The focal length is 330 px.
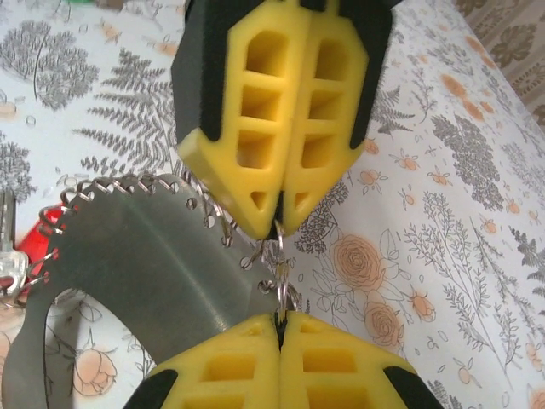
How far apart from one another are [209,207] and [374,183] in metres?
0.173

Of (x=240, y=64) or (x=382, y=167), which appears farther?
(x=382, y=167)

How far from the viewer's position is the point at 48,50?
0.697 feet

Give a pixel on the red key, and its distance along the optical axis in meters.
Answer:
(37, 244), 0.151 meters

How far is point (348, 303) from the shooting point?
8.11 inches

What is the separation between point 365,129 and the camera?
0.098 meters

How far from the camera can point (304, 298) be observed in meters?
0.196

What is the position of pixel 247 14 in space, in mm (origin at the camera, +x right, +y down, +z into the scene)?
(-6, -42, 74)

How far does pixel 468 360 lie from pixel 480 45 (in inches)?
21.11

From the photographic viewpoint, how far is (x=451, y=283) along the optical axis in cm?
24.9

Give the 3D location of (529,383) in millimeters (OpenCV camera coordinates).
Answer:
(178, 126, 230)

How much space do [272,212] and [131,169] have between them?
0.425 feet

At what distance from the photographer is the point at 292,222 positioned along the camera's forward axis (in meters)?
0.100

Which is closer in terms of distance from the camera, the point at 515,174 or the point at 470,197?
the point at 470,197

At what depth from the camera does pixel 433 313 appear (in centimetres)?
22.8

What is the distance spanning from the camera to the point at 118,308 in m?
0.144

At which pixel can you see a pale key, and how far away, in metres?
[8,256], 0.149 metres

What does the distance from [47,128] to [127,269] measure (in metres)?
0.107

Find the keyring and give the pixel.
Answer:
(282, 273)
